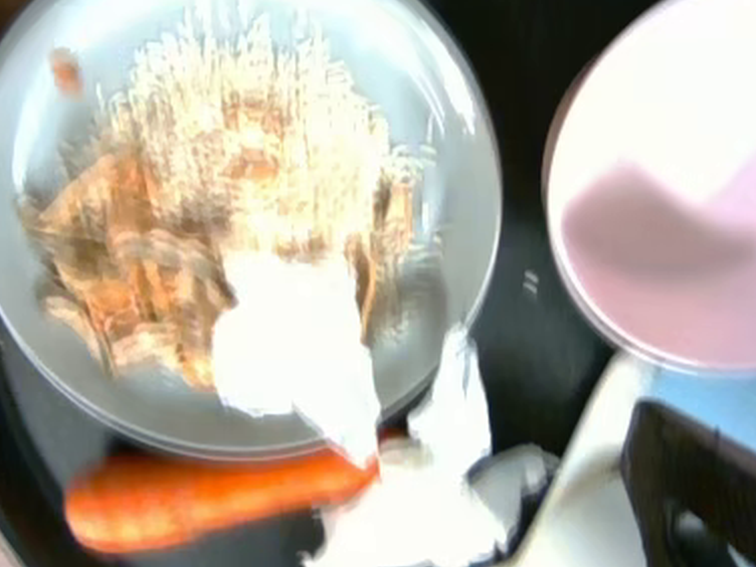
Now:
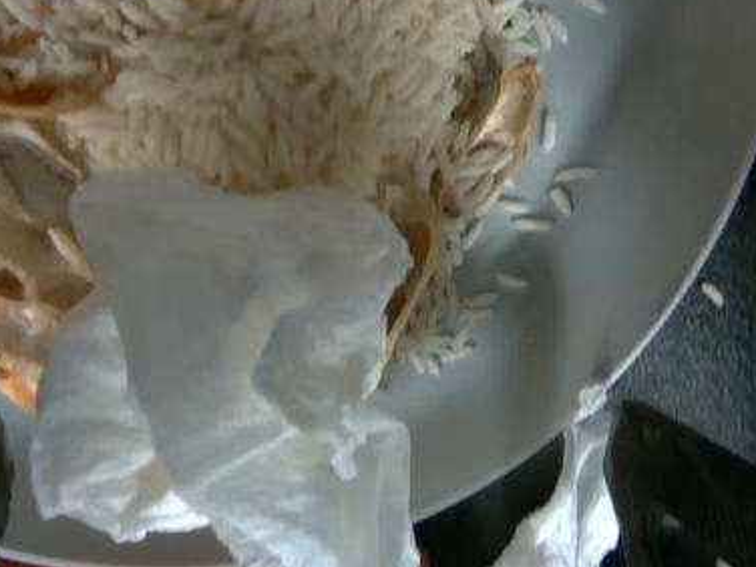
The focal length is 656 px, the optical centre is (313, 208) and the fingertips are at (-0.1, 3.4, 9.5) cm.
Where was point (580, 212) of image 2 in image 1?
[447, 246]
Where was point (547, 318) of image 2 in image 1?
[441, 298]
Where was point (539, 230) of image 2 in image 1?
[431, 256]
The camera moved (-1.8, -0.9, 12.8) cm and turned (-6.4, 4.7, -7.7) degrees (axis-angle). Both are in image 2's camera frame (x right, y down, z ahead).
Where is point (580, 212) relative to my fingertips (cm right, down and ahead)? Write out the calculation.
In image 1: (447, 246)
Lens distortion: small
Without the rotation = (447, 246) rotated by (6.4, -4.7, 7.7) degrees = (390, 187)
Disparity in x = 390 - 580 = -190 px
Pixels from centre = 390 - 313 = 77 px
Depth = (focal length × move right - pixels from centre × move ahead) / disparity = (656 × (-1.8) - 77 × 12.8) / (-190) = (-1180.8 - 985.6) / (-190) = -2166.4 / (-190) = 11.4 cm
Right of the camera = (x - centre x) × depth / focal length = (580 - 313) × 11.4 / 656 = 4.6 cm
Down from the camera = (y - centre y) × depth / focal length = (212 - 208) × 11.4 / 656 = 0.1 cm
Offset = (right, down, depth) - fingertips = (4.6, 0.1, 11.4) - (-0.1, 3.4, 9.5) = (4.7, -3.3, 1.9) cm
Between the fingers? no
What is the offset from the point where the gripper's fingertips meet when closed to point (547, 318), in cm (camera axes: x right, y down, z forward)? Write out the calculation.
In image 1: (441, 298)
Lens distortion: small
Without the rotation = (441, 298) rotated by (6.4, -4.7, 7.7) degrees = (377, 236)
Disparity in x = 377 - 547 = -170 px
Pixels from centre = 377 - 313 = 64 px
Depth = (focal length × move right - pixels from centre × move ahead) / disparity = (656 × (-1.8) - 64 × 12.8) / (-170) = (-1180.8 - 819.2) / (-170) = -2000 / (-170) = 11.8 cm
Right of the camera = (x - centre x) × depth / focal length = (547 - 313) × 11.8 / 656 = 4.2 cm
Down from the camera = (y - centre y) × depth / focal length = (318 - 208) × 11.8 / 656 = 2.0 cm
Offset = (right, down, depth) - fingertips = (4.2, 2.0, 11.8) - (-0.1, 3.4, 9.5) = (4.3, -1.4, 2.3) cm
Between the fingers? no
